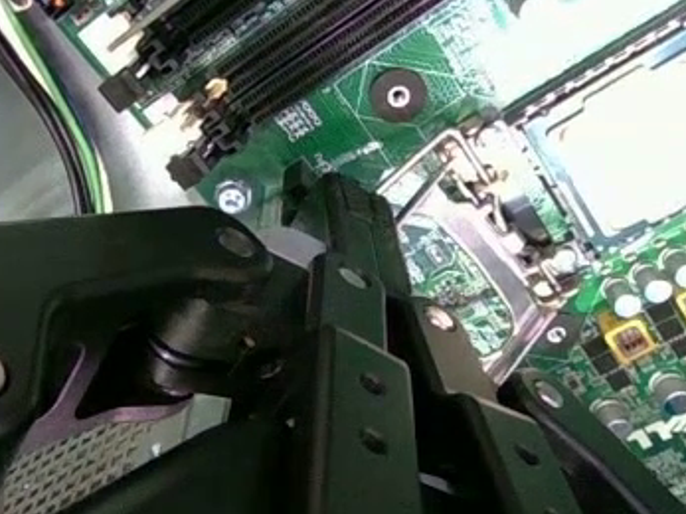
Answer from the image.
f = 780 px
Prompt: The surface at column 378, row 91 or the surface at column 139, row 313: which one is farther away from the camera?
Response: The surface at column 378, row 91

Prompt: Find out if the surface at column 222, row 378 is farther than 0.2 m from the camera
Response: No

Prompt: distance from camera to the surface at column 323, row 121?
Response: About 0.172 m

Prompt: Depth to the surface at column 287, row 297, please.
Response: About 0.120 m

Prompt: depth from camera for the surface at column 643, row 30
Response: About 0.162 m

Prompt: what depth is the surface at column 133, row 125 at
Response: About 0.180 m

